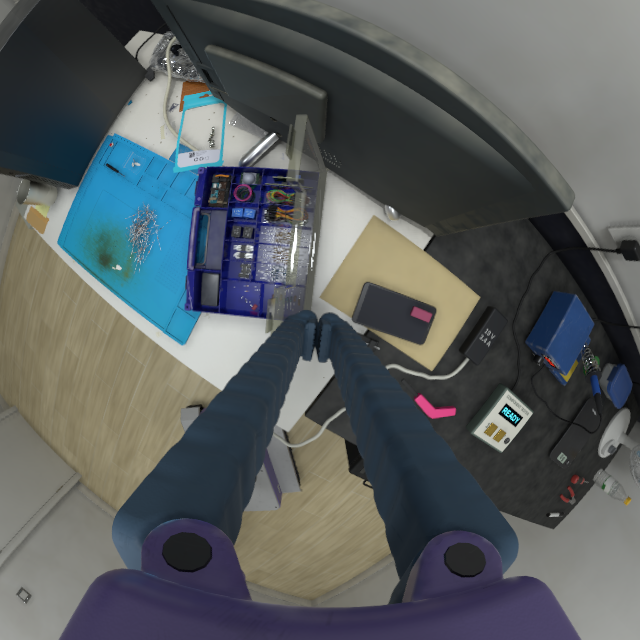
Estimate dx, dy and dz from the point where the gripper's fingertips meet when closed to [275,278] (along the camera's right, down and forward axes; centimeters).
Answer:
(-7.5, -8.8, 19.3)

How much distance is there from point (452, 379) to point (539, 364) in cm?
21.9

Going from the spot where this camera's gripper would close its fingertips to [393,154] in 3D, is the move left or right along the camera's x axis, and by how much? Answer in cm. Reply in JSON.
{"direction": "right", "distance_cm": 8.5}

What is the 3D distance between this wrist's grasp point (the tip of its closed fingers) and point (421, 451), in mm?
223

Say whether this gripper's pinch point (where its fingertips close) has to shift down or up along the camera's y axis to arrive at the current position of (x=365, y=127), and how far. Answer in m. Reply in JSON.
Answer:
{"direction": "up", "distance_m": 0.220}

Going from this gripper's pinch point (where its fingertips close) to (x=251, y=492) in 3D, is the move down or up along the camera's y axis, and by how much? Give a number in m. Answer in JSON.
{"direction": "down", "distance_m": 0.046}

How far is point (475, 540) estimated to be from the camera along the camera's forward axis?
4.2 centimetres

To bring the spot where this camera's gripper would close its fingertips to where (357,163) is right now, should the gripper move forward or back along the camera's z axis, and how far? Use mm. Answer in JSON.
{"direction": "forward", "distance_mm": 58}

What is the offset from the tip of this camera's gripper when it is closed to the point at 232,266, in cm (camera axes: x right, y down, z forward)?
(-15.3, -11.2, 19.0)

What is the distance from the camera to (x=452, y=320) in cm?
51.9

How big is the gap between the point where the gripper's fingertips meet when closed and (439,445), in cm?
22.2

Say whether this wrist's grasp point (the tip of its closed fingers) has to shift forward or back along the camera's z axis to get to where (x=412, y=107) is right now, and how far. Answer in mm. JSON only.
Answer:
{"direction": "back", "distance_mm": 120}

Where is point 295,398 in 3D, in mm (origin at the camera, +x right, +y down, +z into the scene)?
(-48, 154, 549)

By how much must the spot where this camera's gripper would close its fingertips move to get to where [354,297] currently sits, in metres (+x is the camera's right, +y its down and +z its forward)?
(0.065, -0.056, 0.207)

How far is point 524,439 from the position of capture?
58.8 cm

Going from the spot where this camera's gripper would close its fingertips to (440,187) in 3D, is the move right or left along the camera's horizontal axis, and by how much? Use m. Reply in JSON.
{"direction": "right", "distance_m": 0.142}

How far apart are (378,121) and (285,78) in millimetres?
107

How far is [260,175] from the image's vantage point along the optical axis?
1.509ft

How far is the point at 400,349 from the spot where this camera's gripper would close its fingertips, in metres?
0.281

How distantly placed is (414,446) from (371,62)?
0.862ft
